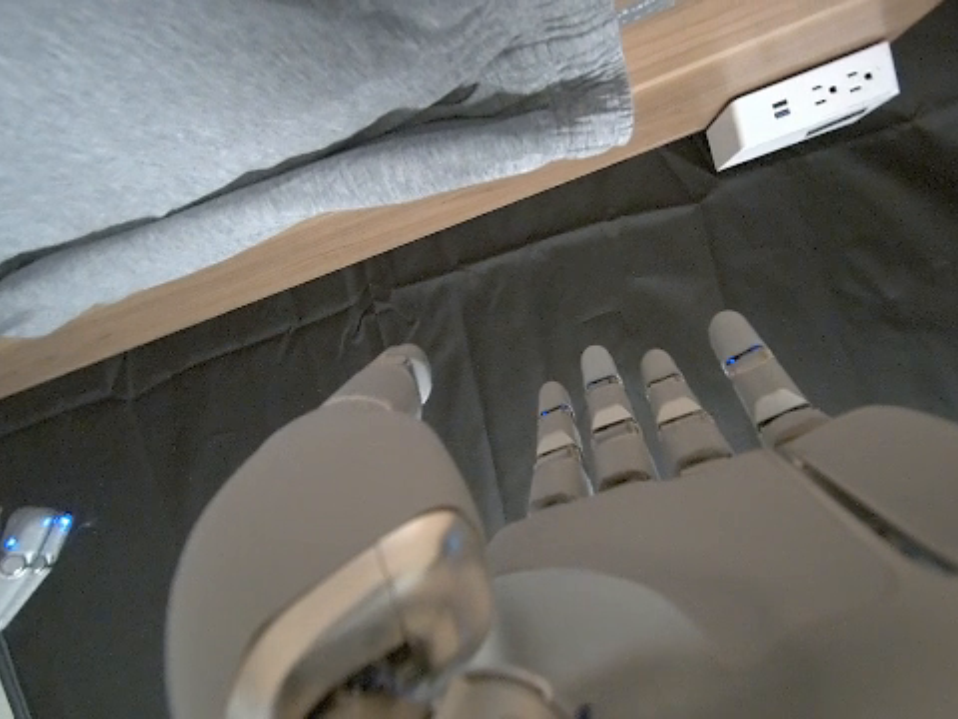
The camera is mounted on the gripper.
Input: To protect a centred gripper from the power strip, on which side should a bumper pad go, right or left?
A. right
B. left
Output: A
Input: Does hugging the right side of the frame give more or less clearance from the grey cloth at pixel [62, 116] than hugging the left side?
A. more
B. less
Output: A
